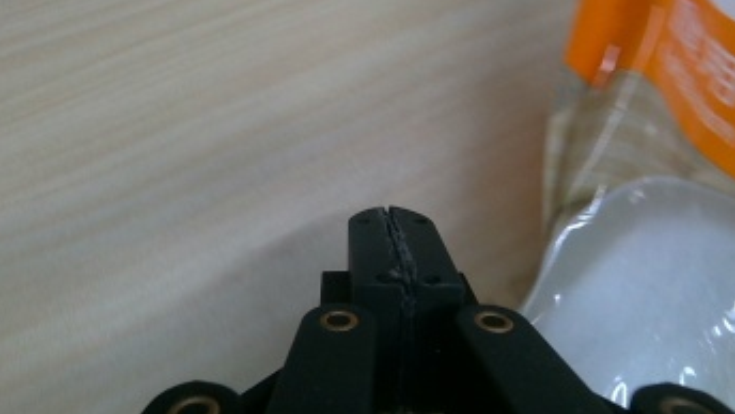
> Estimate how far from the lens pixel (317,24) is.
159 millimetres
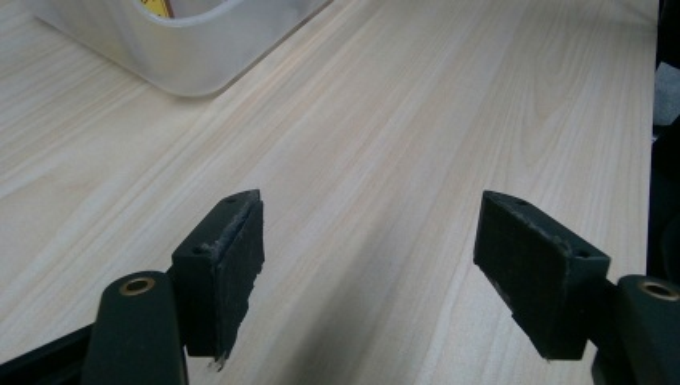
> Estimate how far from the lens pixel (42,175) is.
151 millimetres
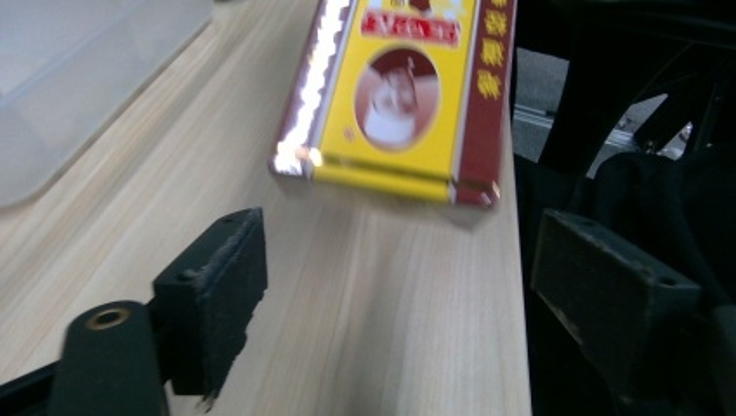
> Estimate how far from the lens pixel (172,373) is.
65 millimetres
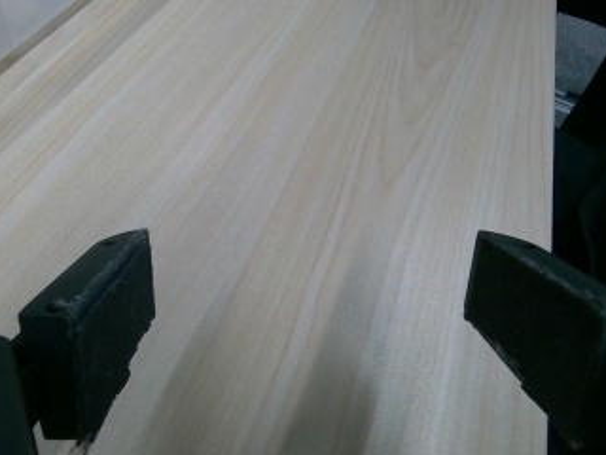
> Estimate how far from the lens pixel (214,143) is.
164 millimetres
